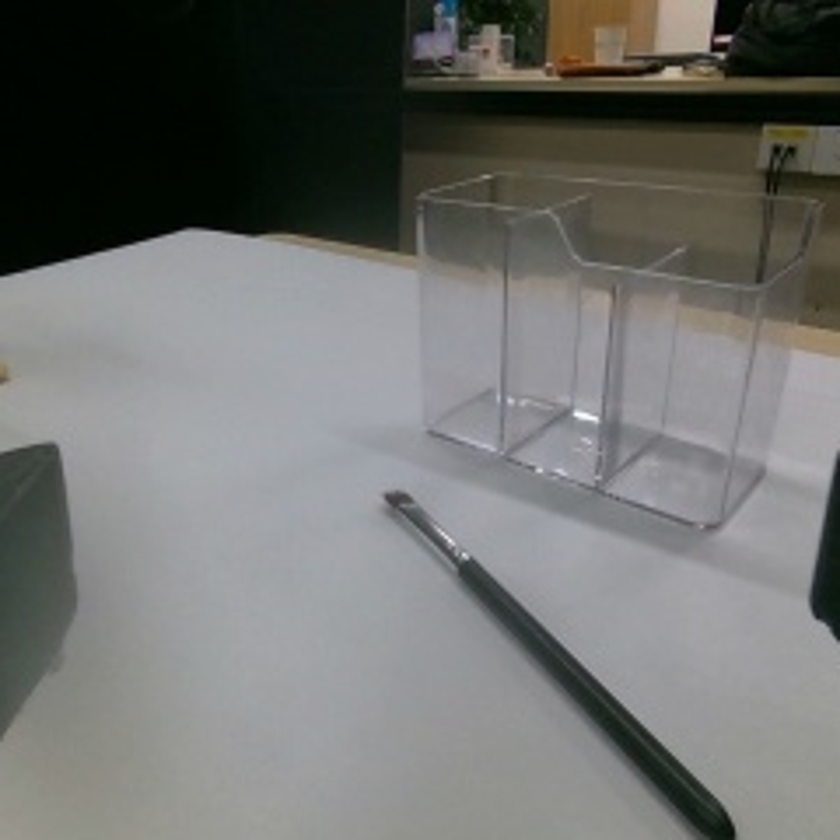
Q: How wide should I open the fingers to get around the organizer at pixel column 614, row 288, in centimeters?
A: 13.2 centimeters
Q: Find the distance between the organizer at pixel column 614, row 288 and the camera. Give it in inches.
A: 9.6 inches
